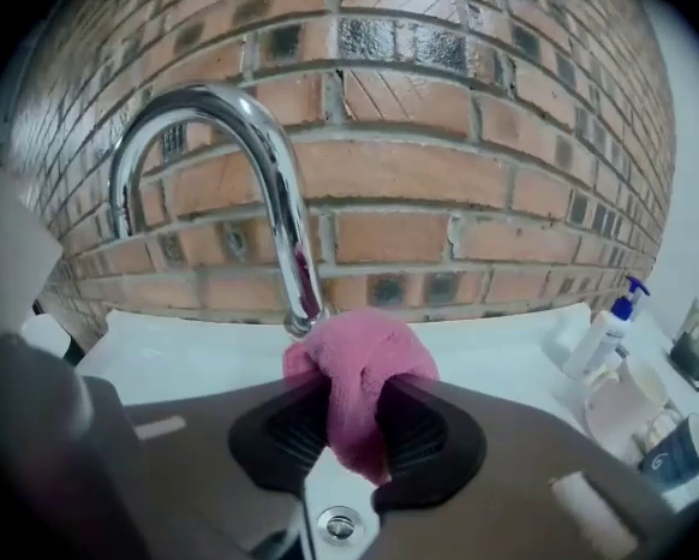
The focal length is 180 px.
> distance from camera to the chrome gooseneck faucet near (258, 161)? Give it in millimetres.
72 millimetres.
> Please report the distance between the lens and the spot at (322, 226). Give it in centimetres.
16.3 centimetres.
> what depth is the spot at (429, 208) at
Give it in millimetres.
153 millimetres.
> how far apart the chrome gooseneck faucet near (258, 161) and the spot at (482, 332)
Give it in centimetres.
29.1 centimetres.
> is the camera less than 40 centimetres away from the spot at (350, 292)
Yes.
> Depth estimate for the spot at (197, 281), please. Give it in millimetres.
193 millimetres.
